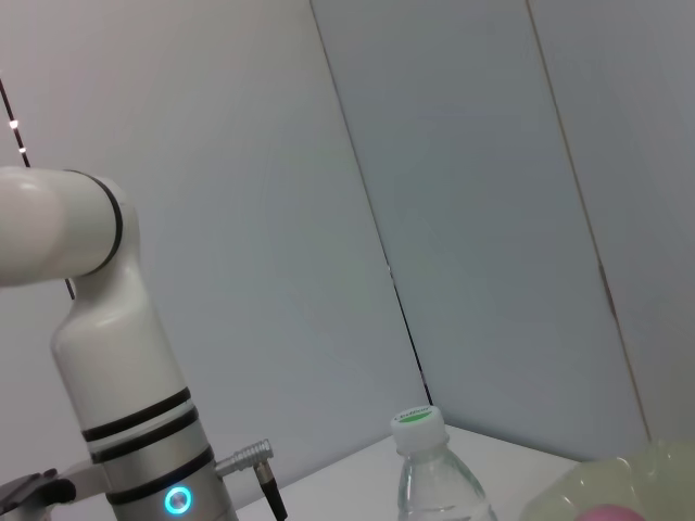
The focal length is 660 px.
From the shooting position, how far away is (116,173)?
30.90 inches

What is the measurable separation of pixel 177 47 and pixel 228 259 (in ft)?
0.89

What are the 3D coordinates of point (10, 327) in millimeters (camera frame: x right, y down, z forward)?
(-379, 72, 730)

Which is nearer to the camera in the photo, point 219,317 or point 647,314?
point 647,314

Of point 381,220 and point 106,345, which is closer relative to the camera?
point 106,345

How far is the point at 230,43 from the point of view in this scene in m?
0.84

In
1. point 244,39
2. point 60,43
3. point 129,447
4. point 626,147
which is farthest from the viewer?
point 244,39

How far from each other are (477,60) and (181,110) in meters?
0.38

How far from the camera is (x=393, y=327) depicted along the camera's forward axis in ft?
3.01

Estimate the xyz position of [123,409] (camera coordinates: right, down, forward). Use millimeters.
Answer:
(-123, 78, 351)

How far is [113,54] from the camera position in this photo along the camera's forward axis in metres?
0.79

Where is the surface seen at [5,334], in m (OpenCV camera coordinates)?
(-0.383, 0.080, 0.729)

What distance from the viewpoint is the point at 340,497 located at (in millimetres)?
759

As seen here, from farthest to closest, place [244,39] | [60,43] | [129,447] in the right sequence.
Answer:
[244,39] → [60,43] → [129,447]

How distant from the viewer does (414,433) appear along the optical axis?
1.283 feet

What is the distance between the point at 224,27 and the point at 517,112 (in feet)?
1.41

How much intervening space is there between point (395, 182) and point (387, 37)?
17.5 centimetres

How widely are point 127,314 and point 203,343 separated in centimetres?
46.0

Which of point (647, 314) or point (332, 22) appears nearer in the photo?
point (647, 314)

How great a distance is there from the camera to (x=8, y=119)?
0.74m

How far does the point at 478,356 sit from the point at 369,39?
1.310 feet

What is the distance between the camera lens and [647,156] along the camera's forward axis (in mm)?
493

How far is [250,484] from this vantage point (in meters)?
0.83
